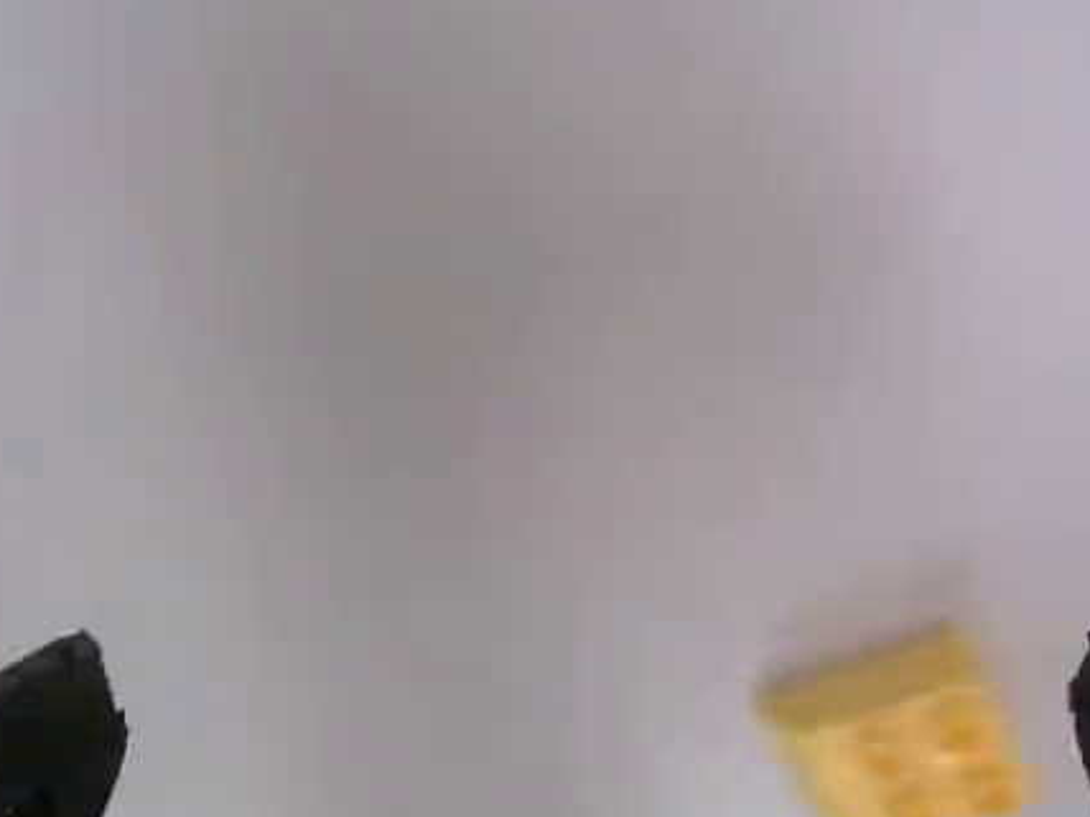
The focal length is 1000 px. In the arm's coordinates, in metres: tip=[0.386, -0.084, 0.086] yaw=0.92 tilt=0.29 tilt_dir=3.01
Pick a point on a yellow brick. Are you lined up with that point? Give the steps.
Yellow brick: pixel (897, 736)
Spot straight below the gripper: (679, 382)
Offset right in the picture: about 0.044 m
Offset up in the picture: about -0.067 m
Picture right, in the arm's axes = (cos(yaw), sin(yaw)) = (cos(0.92), sin(0.92)) = (0.606, 0.796)
Picture up, in the arm's axes = (-sin(yaw), cos(yaw)) = (-0.796, 0.606)
Move = offset right * picture right + offset up * picture up = 0.044 * (0.606, 0.796) + (-0.067) * (-0.796, 0.606) = (0.080, -0.006) m
Target = tip + move = (0.386, -0.084) + (0.080, -0.006) = (0.466, -0.090) m
Length of the move = sqrt(0.080^2 + (-0.006)^2) = 0.080 m
Lined up (within 0.02 m)? 0.080 >= 0.02, so no
